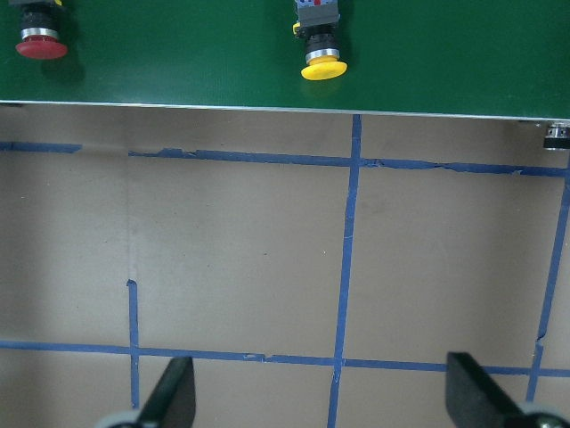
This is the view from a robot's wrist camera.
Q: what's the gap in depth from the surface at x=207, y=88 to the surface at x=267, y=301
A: 11.2 cm
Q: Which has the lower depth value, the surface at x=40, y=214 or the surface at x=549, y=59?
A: the surface at x=549, y=59
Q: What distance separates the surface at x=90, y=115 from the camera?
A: 44.8 cm
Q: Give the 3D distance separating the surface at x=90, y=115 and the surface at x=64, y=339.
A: 26.8 cm
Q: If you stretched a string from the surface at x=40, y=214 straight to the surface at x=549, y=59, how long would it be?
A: 54.1 cm
